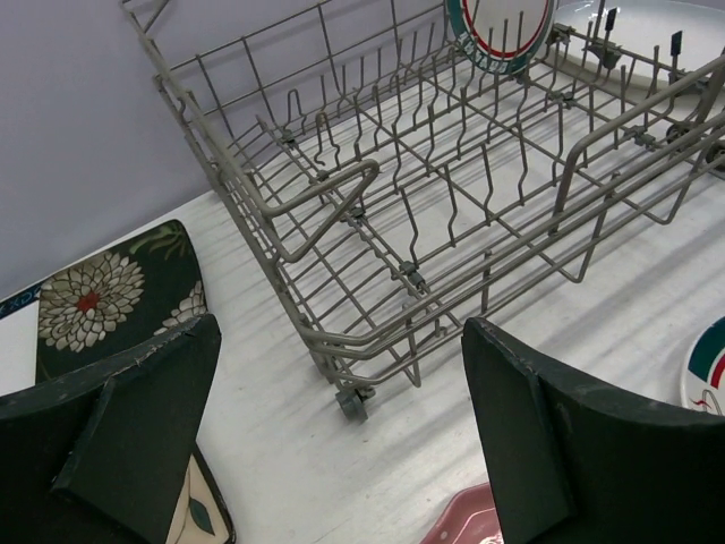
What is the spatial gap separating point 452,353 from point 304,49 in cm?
44.8

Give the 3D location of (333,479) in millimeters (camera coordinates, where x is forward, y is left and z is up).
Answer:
(360, 17, -166)

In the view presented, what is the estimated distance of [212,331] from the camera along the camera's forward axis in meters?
0.146

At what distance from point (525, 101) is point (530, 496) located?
59.1 centimetres

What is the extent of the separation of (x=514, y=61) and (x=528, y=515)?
61.1cm

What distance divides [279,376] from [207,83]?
0.381m

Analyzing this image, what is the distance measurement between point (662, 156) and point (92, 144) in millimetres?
579

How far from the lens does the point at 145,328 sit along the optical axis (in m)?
0.491

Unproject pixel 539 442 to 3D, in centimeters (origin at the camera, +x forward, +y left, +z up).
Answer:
(8.7, -3.6, -3.3)

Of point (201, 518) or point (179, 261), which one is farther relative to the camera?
point (179, 261)

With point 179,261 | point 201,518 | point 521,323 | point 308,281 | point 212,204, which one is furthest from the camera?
point 212,204

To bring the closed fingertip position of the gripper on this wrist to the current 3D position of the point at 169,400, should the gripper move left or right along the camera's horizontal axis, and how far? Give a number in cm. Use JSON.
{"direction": "left", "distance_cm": 4.1}

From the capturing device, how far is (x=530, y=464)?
9.1 cm

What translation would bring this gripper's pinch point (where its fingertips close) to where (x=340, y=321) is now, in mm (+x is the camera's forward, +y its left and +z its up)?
(290, 8, -28)

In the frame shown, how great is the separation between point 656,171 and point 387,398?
272mm

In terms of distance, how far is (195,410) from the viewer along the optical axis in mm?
130

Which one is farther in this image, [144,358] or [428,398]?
[428,398]

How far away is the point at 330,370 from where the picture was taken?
0.322m

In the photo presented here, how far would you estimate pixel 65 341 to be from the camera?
49.8 cm

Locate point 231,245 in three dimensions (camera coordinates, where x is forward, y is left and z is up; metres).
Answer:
(0.557, 0.153, 0.039)

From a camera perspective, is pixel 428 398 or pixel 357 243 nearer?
pixel 428 398

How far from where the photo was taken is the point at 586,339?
390 millimetres

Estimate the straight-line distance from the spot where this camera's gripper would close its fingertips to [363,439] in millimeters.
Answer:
257

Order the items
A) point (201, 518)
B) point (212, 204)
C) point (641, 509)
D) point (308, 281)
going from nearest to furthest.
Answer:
point (641, 509), point (201, 518), point (308, 281), point (212, 204)

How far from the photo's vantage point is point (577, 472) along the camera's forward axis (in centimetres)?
7.2

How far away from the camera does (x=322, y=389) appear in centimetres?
41.2

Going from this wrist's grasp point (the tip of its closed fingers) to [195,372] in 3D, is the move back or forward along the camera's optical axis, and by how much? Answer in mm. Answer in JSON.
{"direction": "back", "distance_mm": 19}
